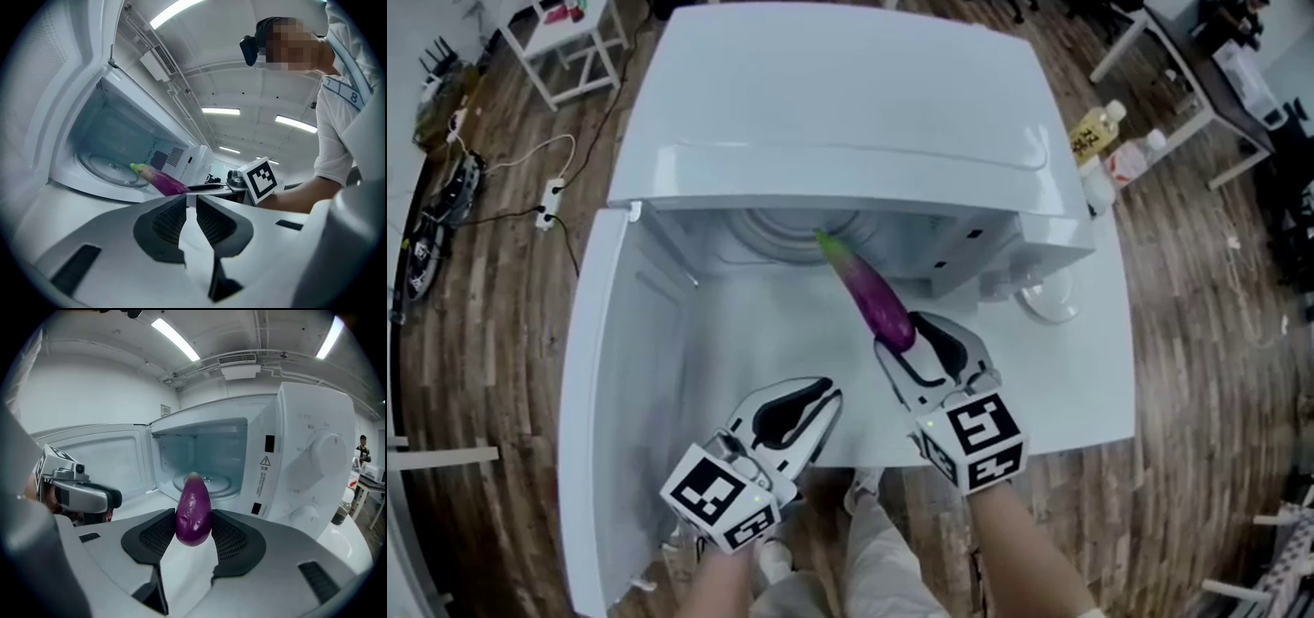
**Could you estimate how far the surface at column 131, row 145 is from the camera?
Options: 38.6 centimetres | 68.5 centimetres**
38.6 centimetres

**Along the viewing direction, how far away is the surface at column 133, row 79?
Options: 12.7 centimetres | 22.2 centimetres**
12.7 centimetres

**Tell me if the surface at column 225, row 112 is beyond 200 centimetres from the camera.
Options: No | Yes**
Yes

